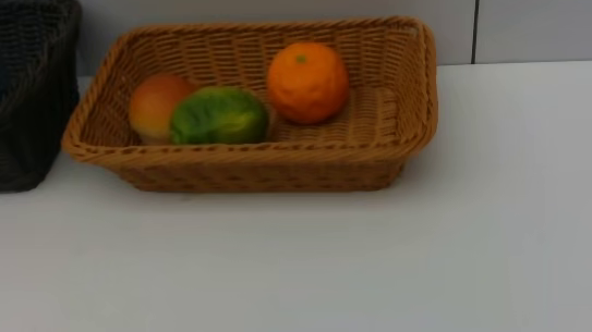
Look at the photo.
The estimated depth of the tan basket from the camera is 49.4 centimetres.
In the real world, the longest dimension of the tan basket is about 28.8 centimetres.
